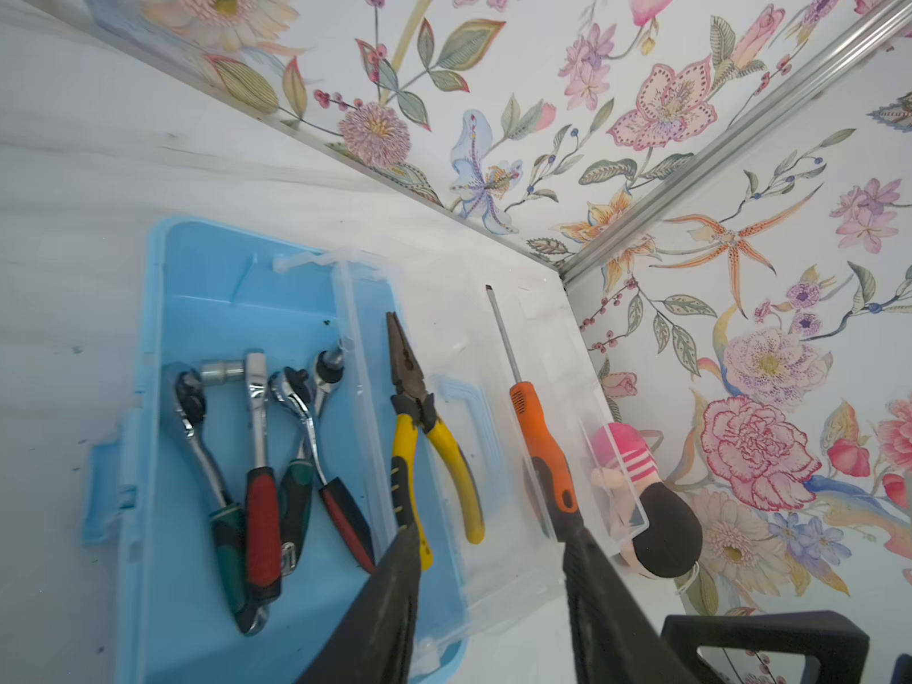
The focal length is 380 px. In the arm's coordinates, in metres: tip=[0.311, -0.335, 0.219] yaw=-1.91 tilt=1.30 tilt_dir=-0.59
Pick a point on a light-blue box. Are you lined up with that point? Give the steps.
Light-blue box: pixel (207, 283)
Spot straight below the gripper: (229, 641)
Error right in the picture ≈ -0.097 m
Error up in the picture ≈ 0.184 m
Picture right, in the arm's axes = (cos(yaw), sin(yaw)) = (cos(-1.91), sin(-1.91)) = (-0.333, -0.943)
Picture up, in the arm's axes = (-sin(yaw), cos(yaw)) = (0.943, -0.333)
Move = error right × picture right + error up × picture up = -0.097 × (-0.333, -0.943) + 0.184 × (0.943, -0.333) = (0.206, 0.030) m
New position = tip + move = (0.311, -0.335) + (0.206, 0.030) = (0.517, -0.305) m
Length of the move = √(0.206² + 0.030²) = 0.208 m
Lined up (within 0.02 m)? 0.208 ≥ 0.02, so no
